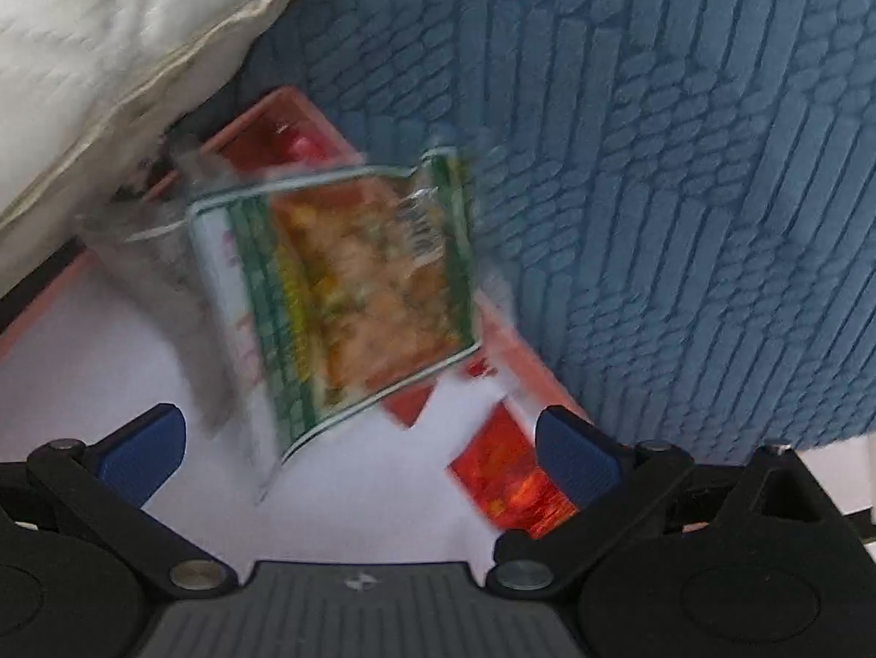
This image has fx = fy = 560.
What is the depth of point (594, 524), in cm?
7.0
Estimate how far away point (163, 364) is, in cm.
17.4
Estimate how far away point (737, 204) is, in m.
0.167
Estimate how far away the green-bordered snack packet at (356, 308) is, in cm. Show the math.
True size ~ 8.6 cm
Edge pixels: (319, 171), (380, 397)
Apparent size = sqrt((380 - 319)**2 + (397 - 171)**2) = 234 px
Depth = focal length * true size / apparent size = 560 * 8.6 / 234 = 20.6 cm
